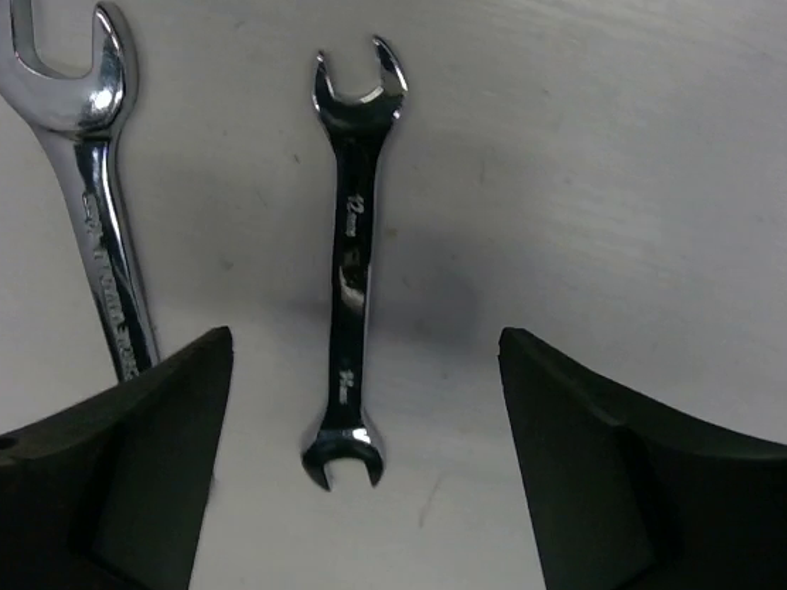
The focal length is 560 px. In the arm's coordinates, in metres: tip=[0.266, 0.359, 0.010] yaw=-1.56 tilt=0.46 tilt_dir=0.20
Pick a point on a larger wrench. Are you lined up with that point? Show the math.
Larger wrench: at (88, 170)
Going straight down, the gripper lands at: (370, 308)
Offset right in the image ≈ -0.080 m
Offset up in the image ≈ 0.042 m
Image right, in the arm's axes = (cos(yaw), sin(yaw)) = (cos(-1.56), sin(-1.56)) = (0.011, -1.000)
Image up, in the arm's axes = (-sin(yaw), cos(yaw)) = (1.000, 0.011)
Move = offset right × image right + offset up × image up = -0.080 × (0.011, -1.000) + 0.042 × (1.000, 0.011) = (0.041, 0.080) m
New position = tip + move = (0.266, 0.359) + (0.041, 0.080) = (0.307, 0.439) m
Length of the move = √(0.041² + 0.080²) = 0.090 m
Lined up (within 0.02 m)? 0.090 ≥ 0.02, so no
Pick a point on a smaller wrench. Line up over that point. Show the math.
Smaller wrench: at (353, 270)
Going straight down, the gripper lands at: (370, 308)
Offset right in the image ≈ -0.005 m
Offset up in the image ≈ 0.012 m
Image right, in the arm's axes = (cos(yaw), sin(yaw)) = (cos(-1.56), sin(-1.56)) = (0.011, -1.000)
Image up, in the arm's axes = (-sin(yaw), cos(yaw)) = (1.000, 0.011)
Move = offset right × image right + offset up × image up = -0.005 × (0.011, -1.000) + 0.012 × (1.000, 0.011) = (0.012, 0.005) m
New position = tip + move = (0.266, 0.359) + (0.012, 0.005) = (0.278, 0.364) m
Length of the move = √(0.012² + 0.005²) = 0.013 m
Lined up already (within 0.02 m)? 0.013 < 0.02, so yes
